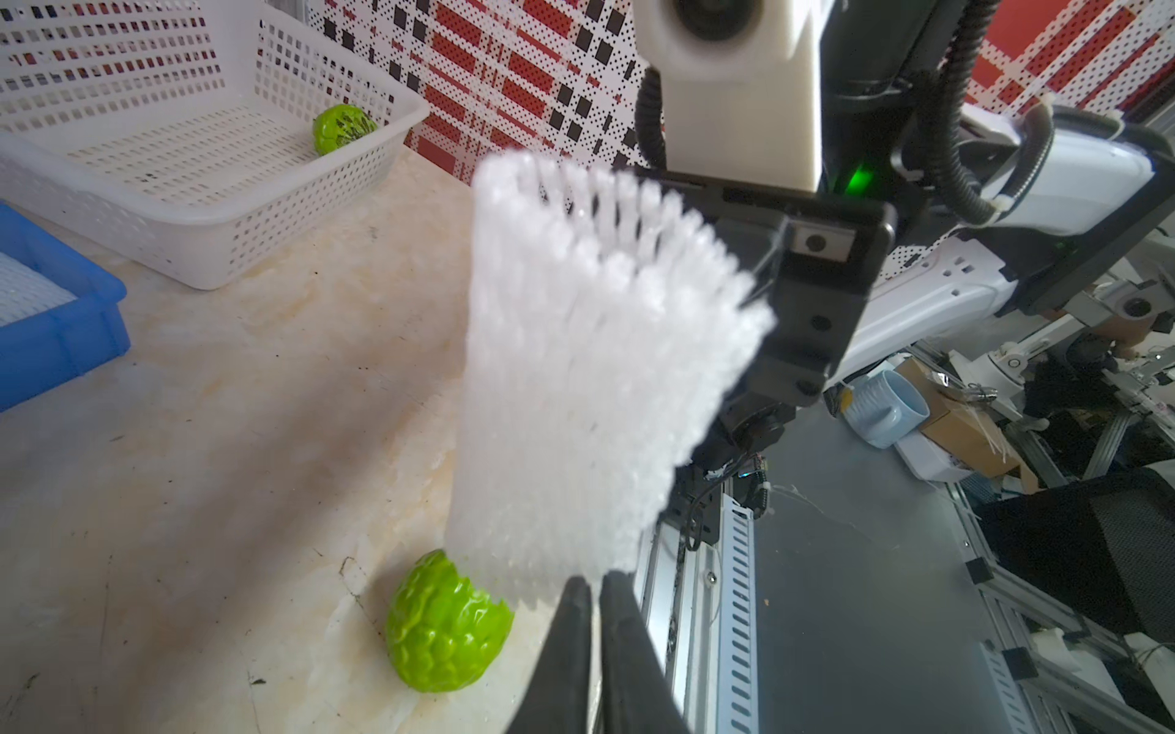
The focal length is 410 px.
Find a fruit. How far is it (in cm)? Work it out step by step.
Location: (447, 630)
Opposite edges: (396, 593), (486, 668)
Size in pixels = sqrt((486 - 396)^2 + (668 - 593)^2) = 117 px
Physical size ≈ 6.7 cm
Distance from the camera = focal length * physical size / size in pixels = 410 * 6.7 / 117 = 23.5 cm
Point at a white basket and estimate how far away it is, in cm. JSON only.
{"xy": [161, 100], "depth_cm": 43.7}
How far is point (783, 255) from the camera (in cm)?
14.2
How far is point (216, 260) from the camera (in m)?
0.321
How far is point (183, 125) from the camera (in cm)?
44.7
